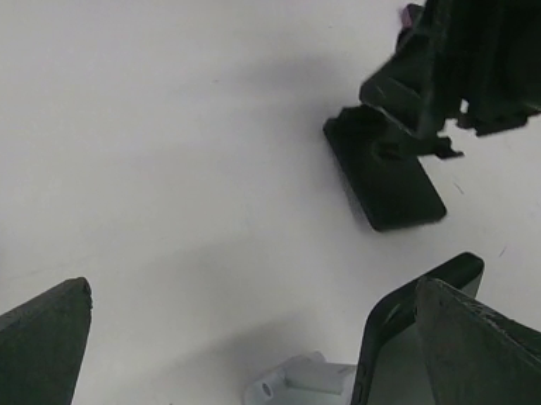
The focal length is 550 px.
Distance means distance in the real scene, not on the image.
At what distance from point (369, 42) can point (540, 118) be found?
0.217 m

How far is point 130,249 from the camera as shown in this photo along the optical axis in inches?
14.27

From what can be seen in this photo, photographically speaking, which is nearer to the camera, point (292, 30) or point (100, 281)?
point (100, 281)

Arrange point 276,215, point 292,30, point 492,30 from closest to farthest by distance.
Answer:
point 492,30 → point 276,215 → point 292,30

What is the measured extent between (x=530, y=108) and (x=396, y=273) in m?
0.159

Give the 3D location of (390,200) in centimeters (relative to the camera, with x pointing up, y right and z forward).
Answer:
(0.1, 9.6, 44.5)

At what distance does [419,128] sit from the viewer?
1.123ft

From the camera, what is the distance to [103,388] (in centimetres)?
31.7

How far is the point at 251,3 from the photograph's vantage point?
519 millimetres

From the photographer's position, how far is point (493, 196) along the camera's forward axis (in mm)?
527

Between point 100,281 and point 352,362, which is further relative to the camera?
point 352,362

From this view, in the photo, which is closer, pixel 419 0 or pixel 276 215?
pixel 276 215

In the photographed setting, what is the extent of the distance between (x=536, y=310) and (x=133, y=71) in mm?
393

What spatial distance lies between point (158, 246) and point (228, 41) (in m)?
0.208

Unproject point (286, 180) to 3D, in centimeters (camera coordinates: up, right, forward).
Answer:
(1.7, 1.3, 43.9)

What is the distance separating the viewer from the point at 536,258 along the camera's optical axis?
0.510m

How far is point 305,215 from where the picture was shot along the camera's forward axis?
0.430 metres

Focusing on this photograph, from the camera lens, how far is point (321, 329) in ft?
1.280

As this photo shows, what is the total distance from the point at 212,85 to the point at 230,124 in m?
0.039

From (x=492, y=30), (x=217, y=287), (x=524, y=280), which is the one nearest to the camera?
(x=492, y=30)

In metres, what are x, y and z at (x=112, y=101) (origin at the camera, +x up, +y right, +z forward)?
(0.074, -0.118, 0.411)

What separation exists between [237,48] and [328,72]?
89 millimetres

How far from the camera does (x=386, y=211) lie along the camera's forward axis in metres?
0.438
